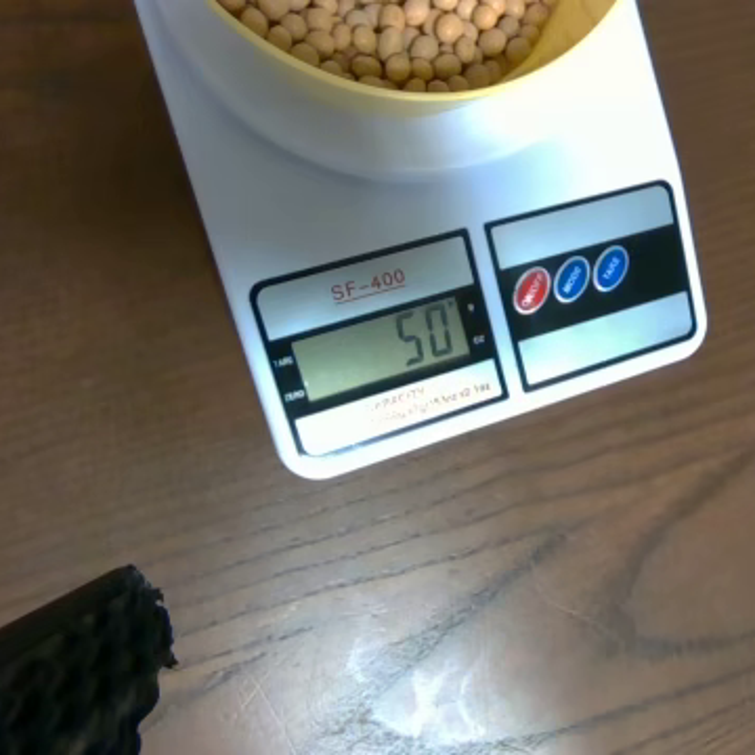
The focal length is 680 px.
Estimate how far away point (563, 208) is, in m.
0.218
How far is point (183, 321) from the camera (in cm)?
21.0
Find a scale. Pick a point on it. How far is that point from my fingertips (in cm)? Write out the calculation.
Where the fingertips would meet: at (471, 619), depth ≈ 9.5 cm
Scale: at (464, 292), depth ≈ 21.2 cm
Forward = object depth - fingertip depth = 21.2 - 9.5 = 11.7 cm
Right of the fingertips ≈ -0.3 cm
Down from the fingertips ≈ -6.0 cm
Distance = √(forward² + right² + down²) = √(11.7² + (-0.3)² + (-6.0)²) = 13.2 cm
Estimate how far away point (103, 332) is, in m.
0.204
